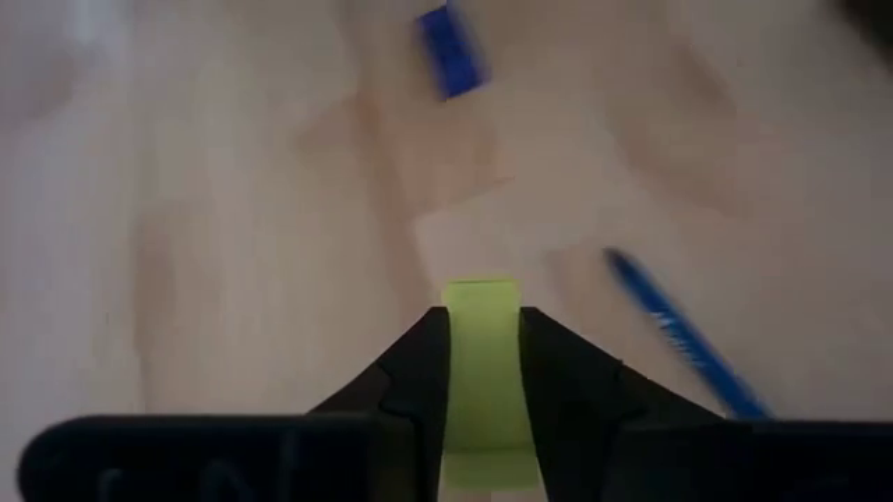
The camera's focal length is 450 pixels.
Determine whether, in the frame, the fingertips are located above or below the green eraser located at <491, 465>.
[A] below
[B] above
[B]
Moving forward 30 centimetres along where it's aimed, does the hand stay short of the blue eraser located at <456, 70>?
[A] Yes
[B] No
[B]
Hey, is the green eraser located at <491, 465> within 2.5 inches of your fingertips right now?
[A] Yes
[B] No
[A]
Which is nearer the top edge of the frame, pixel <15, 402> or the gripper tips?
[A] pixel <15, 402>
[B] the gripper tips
[B]
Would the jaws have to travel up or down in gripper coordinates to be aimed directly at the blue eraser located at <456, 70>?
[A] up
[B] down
[A]
